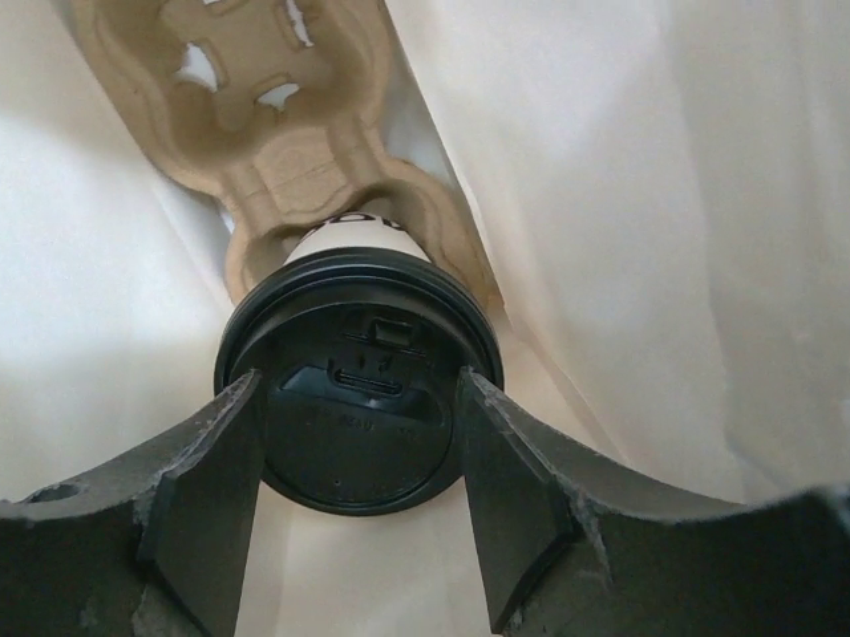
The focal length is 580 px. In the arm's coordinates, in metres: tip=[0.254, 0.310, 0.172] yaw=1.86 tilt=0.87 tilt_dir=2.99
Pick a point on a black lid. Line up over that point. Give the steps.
Black lid: pixel (360, 328)
Spot straight below the gripper: (341, 375)
Gap right in the picture ≈ 0.004 m
Gap up in the picture ≈ 0.013 m
Picture right, in the arm's axes = (cos(yaw), sin(yaw)) = (cos(1.86), sin(1.86)) = (-0.285, 0.958)
Picture up, in the arm's axes = (-sin(yaw), cos(yaw)) = (-0.958, -0.285)
Move = gap right × picture right + gap up × picture up = 0.004 × (-0.285, 0.958) + 0.013 × (-0.958, -0.285) = (-0.014, 0.000) m
New position = tip + move = (0.254, 0.310) + (-0.014, 0.000) = (0.240, 0.310) m
Length of the move = √((-0.014)² + 0.000²) = 0.014 m
Lined up already (within 0.02 m)? 0.014 < 0.02, so yes
